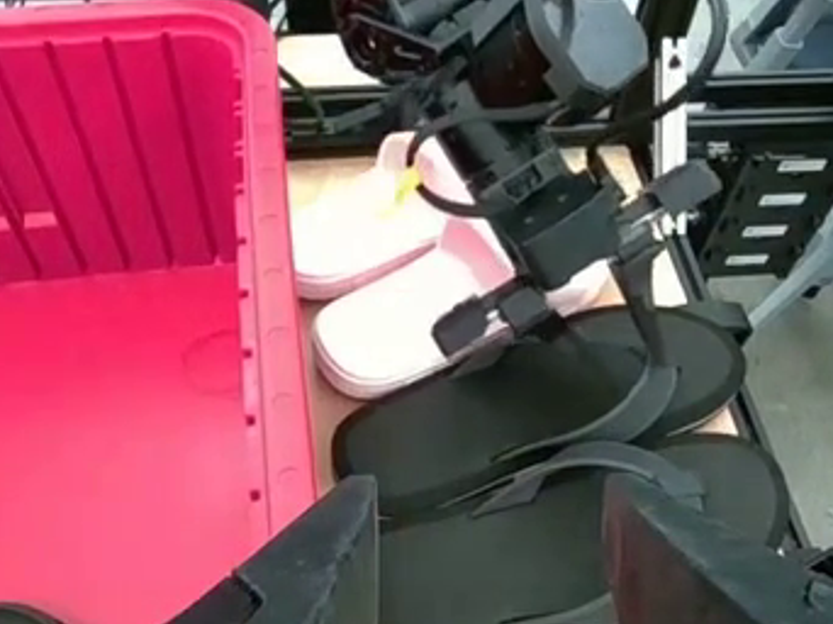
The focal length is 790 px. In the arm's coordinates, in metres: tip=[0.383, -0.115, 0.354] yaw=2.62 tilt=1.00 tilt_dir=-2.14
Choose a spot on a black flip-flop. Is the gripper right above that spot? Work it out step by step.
Black flip-flop: pixel (493, 559)
Going straight down, the gripper lands: below the picture
Offset right in the picture: about 0.054 m
Offset up in the picture: about 0.136 m
Picture right, in the arm's axes = (cos(yaw), sin(yaw)) = (cos(2.62), sin(2.62)) = (-0.867, 0.498)
Picture up, in the arm's axes = (-sin(yaw), cos(yaw)) = (-0.498, -0.867)
Move = offset right * picture right + offset up * picture up = 0.054 * (-0.867, 0.498) + 0.136 * (-0.498, -0.867) = (-0.115, -0.091) m
Goal = tip + move = (0.383, -0.115) + (-0.115, -0.091) = (0.268, -0.206) m
Length of the move = sqrt((-0.115)^2 + (-0.091)^2) = 0.147 m
Lined up (within 0.02 m)? 0.147 >= 0.02, so no
